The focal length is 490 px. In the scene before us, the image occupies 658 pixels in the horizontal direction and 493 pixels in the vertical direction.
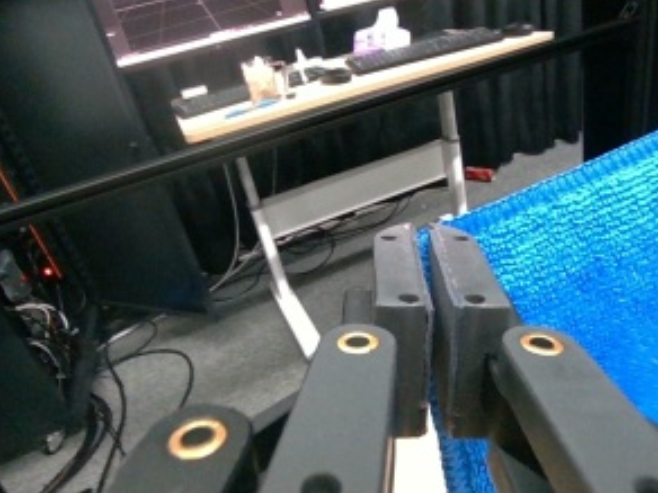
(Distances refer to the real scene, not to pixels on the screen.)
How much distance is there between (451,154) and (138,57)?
3.427 ft

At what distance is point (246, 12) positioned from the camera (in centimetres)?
137.7

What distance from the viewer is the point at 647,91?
48.43 inches

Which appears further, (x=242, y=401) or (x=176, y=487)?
(x=242, y=401)

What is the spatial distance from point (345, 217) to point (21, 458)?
1.397 metres

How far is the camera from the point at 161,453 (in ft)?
0.182

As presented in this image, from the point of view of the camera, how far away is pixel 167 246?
4.865ft

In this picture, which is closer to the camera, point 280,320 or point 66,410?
point 66,410

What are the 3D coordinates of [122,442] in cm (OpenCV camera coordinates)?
(-55.0, 52.6, 136.9)

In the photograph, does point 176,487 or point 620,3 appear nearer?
point 176,487

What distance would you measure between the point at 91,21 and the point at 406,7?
3.027ft

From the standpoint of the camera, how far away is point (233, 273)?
1.942m

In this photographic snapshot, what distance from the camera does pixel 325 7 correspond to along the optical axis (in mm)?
1446

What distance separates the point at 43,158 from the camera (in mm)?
1553

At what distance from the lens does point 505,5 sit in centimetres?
212.7

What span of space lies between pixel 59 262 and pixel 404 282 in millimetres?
1906

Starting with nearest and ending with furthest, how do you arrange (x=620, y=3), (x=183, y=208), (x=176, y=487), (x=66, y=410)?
(x=176, y=487) < (x=620, y=3) < (x=66, y=410) < (x=183, y=208)

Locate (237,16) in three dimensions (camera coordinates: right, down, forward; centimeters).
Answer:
(-25.1, -63.9, 137.1)

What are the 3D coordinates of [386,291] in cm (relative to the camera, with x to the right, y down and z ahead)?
(1.0, 0.8, 8.4)

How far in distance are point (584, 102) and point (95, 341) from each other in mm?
1723

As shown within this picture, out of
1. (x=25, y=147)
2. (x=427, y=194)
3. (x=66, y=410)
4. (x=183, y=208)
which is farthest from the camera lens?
(x=427, y=194)

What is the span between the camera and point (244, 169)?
4.964ft

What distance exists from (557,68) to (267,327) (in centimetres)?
186.3
